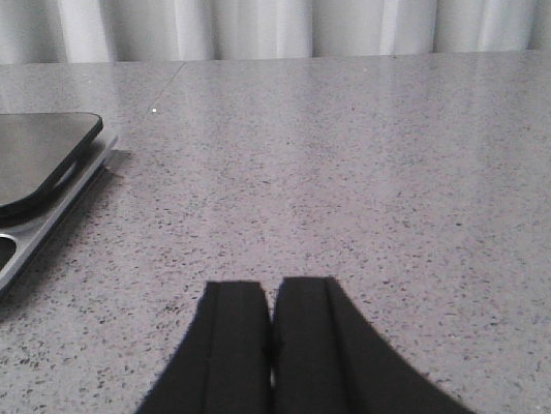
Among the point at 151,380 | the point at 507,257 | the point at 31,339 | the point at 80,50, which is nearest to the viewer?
the point at 151,380

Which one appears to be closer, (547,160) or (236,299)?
(236,299)

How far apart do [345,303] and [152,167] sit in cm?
30.6

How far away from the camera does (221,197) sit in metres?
0.338

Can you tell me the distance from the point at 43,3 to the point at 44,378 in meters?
0.634

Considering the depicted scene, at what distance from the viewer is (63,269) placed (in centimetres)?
27.2

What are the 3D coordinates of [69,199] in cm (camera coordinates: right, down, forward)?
(-12.2, -0.5, 30.0)

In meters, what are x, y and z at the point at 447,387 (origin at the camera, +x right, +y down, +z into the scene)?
(0.065, 0.069, 0.203)

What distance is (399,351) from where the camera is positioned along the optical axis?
0.218 m

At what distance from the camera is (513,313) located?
0.781ft

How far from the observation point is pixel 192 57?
674 millimetres

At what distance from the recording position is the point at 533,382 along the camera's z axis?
20.4 centimetres

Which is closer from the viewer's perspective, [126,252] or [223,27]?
[126,252]

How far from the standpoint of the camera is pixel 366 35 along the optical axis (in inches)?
26.81

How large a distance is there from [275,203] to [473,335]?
0.145m

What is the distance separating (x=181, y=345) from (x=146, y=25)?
0.684 meters

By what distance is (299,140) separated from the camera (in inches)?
16.52

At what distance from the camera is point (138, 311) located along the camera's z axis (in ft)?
0.796

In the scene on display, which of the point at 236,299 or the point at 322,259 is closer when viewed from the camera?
the point at 236,299

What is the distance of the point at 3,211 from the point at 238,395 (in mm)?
235

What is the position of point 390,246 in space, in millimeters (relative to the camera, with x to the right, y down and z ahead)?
(63, 22, 284)

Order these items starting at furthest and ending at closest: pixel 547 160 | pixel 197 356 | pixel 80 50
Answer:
1. pixel 80 50
2. pixel 547 160
3. pixel 197 356

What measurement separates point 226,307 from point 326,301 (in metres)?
0.019
